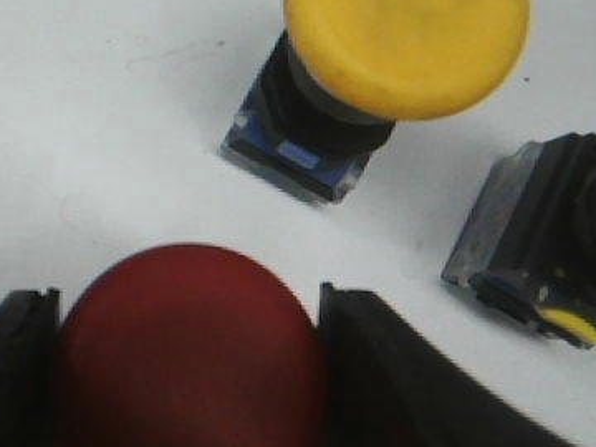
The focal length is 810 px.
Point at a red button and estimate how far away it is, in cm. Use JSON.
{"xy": [191, 360], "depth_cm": 10.7}
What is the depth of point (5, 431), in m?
0.090
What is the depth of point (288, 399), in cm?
10.7
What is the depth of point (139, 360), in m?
0.107
